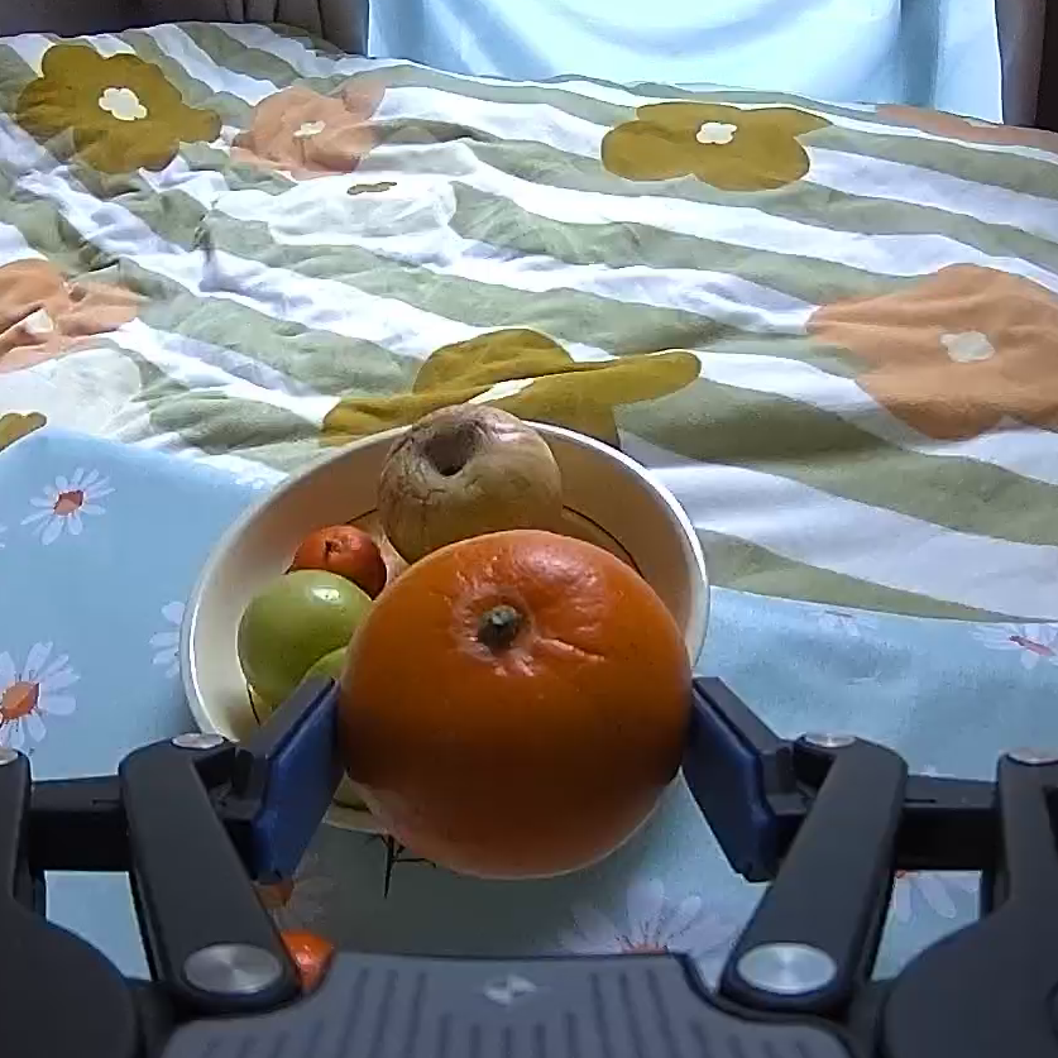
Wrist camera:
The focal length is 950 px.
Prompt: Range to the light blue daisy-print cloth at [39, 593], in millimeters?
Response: That's 418 mm.

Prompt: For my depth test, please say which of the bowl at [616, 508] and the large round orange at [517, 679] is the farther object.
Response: The farther one is the bowl.

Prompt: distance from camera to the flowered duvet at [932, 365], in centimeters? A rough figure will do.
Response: The camera is 73 cm from the flowered duvet at [932, 365].

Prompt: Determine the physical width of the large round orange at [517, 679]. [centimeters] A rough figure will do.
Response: About 5 cm, judging by the image.

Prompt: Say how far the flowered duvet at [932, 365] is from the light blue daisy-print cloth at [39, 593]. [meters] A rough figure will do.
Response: Roughly 0.68 m in a straight line.

